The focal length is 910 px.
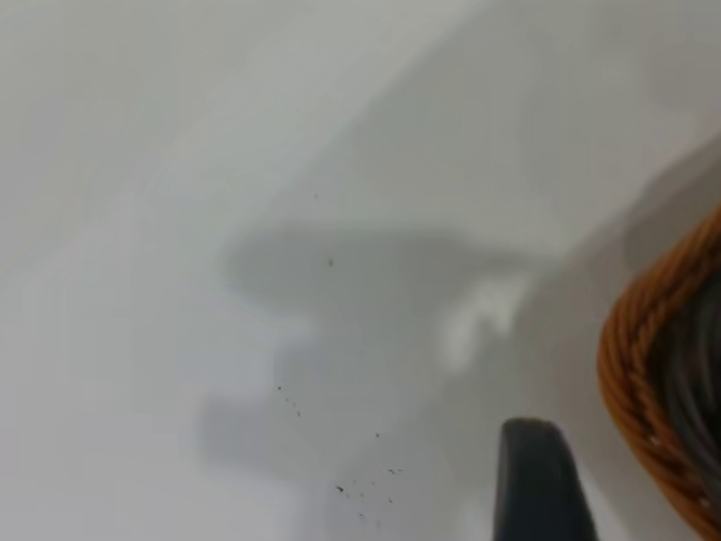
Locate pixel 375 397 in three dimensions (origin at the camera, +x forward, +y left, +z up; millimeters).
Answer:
(391, -6, -55)

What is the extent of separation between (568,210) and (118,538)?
0.236 metres

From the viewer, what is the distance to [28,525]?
1.284 feet

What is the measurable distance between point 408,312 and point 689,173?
13.0cm

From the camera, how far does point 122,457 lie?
0.392 meters

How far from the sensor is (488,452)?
1.273 feet

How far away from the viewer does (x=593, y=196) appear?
0.381 m

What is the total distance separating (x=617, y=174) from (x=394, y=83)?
103 millimetres

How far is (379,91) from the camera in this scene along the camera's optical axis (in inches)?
15.65

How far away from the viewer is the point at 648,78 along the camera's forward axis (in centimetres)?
37.7

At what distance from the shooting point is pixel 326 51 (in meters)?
0.399

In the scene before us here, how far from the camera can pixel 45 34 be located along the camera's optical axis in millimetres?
405

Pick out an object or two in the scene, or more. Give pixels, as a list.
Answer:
- brown basket [637, 372]

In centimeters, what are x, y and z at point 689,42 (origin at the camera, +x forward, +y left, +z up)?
(37.3, -13.4, 9.3)

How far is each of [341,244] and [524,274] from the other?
0.080 meters
